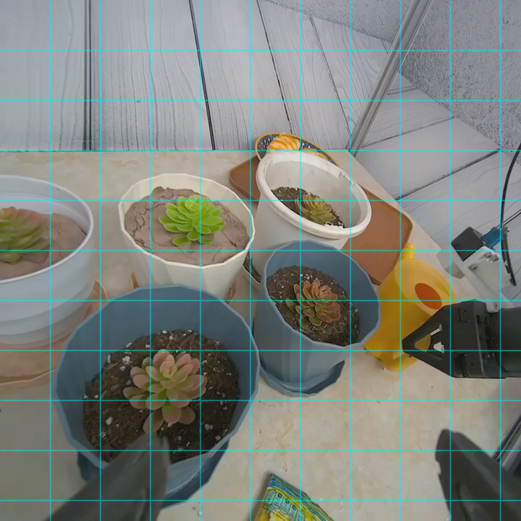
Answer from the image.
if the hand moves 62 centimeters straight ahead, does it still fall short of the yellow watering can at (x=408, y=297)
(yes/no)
No

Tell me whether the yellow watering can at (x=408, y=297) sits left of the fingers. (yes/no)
No

